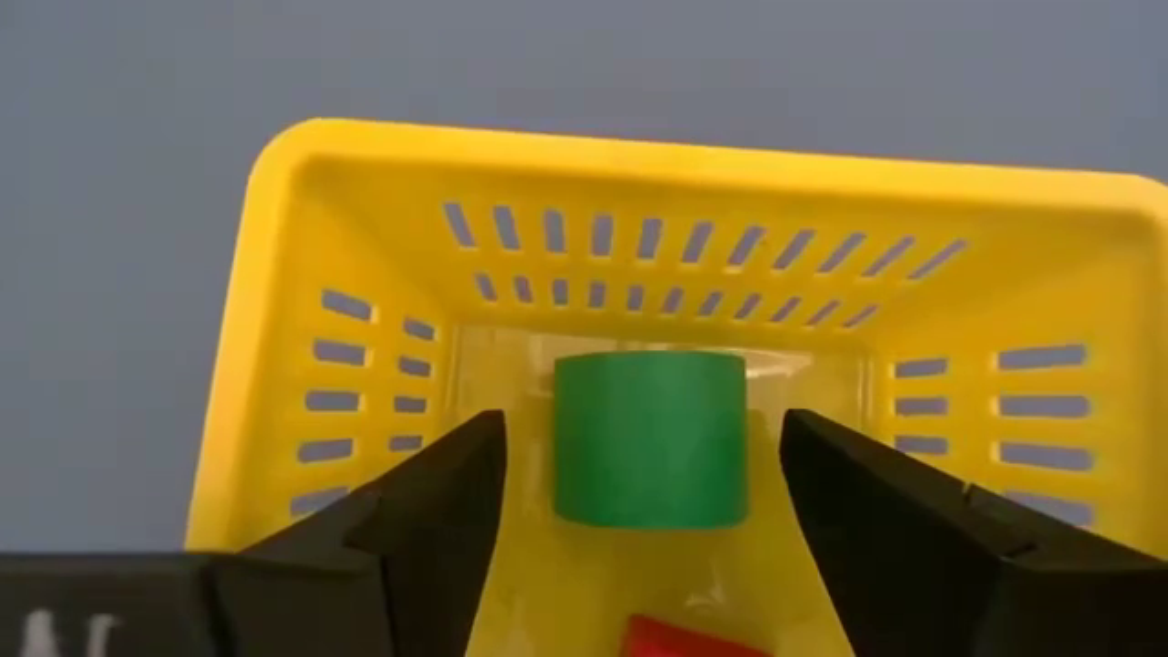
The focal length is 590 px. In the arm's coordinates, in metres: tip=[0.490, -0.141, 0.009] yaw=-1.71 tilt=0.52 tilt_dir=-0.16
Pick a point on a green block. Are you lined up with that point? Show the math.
Green block: pixel (650, 438)
Spot straight below the gripper: (642, 431)
Error right in the image: about -0.001 m
Error up in the image: about -0.001 m
Image right, in the arm's axes = (cos(yaw), sin(yaw)) = (cos(-1.71), sin(-1.71)) = (-0.139, -0.990)
Image up, in the arm's axes = (-sin(yaw), cos(yaw)) = (0.990, -0.139)
Move = error right * image right + error up * image up = -0.001 * (-0.139, -0.990) + (-0.001) * (0.990, -0.139) = (-0.001, 0.001) m
Target = tip + move = (0.490, -0.141) + (-0.001, 0.001) = (0.489, -0.140) m
Distance to move = sqrt((-0.001)^2 + 0.001^2) = 0.001 m
Lined up (within 0.02 m)? 0.001 < 0.02, so yes
